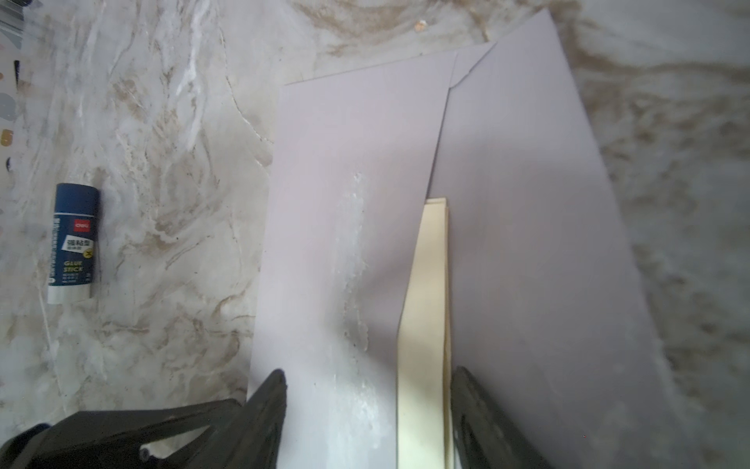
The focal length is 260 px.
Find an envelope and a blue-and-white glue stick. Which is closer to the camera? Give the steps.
Envelope: pixel (465, 124), depth ≈ 10.2 cm
Blue-and-white glue stick: pixel (76, 199), depth ≈ 23.1 cm
Compare the depths: 10.2 < 23.1
Answer: envelope
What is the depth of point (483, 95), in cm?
9.9
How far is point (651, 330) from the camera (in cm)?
7.5
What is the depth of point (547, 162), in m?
0.09
